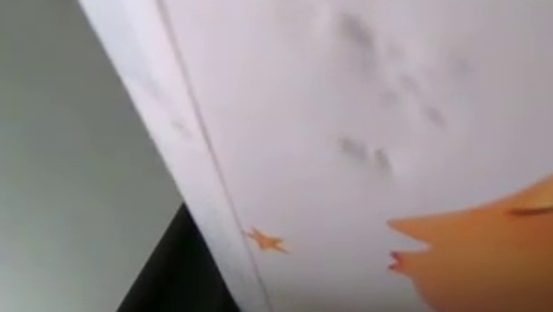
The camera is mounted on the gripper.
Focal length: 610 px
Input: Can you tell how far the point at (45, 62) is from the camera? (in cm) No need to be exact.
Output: I'd estimate 144 centimeters.
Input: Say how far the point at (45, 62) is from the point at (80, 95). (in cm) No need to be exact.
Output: Around 13 centimeters.
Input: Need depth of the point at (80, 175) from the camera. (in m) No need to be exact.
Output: Somewhere near 1.33 meters.
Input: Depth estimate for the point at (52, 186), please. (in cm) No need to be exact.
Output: 135 centimeters from the camera.
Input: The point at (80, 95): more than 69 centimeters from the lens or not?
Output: Yes.
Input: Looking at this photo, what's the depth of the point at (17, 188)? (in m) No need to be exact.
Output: Roughly 1.39 meters from the viewpoint.
